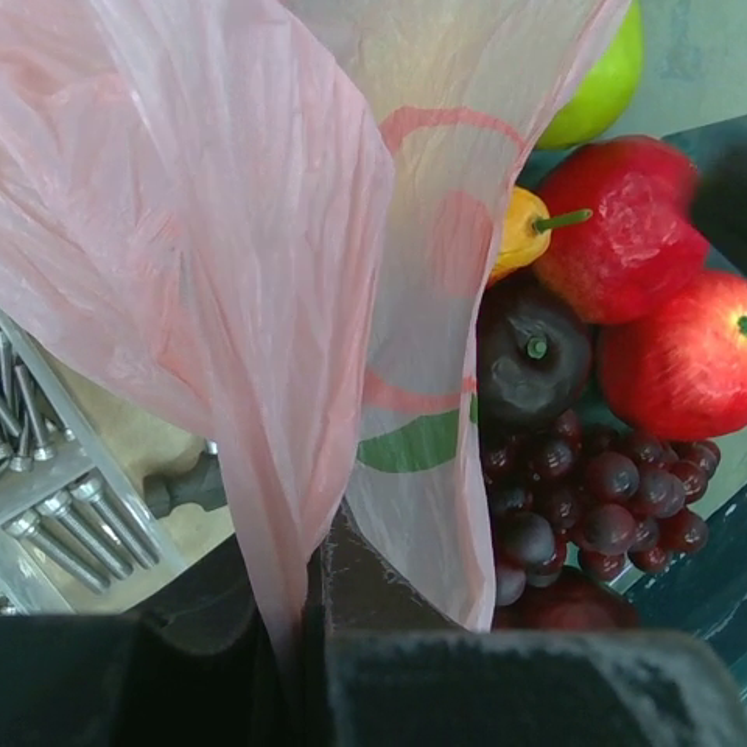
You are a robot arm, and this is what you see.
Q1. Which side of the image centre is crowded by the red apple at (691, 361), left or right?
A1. right

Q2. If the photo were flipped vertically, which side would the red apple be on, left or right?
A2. right

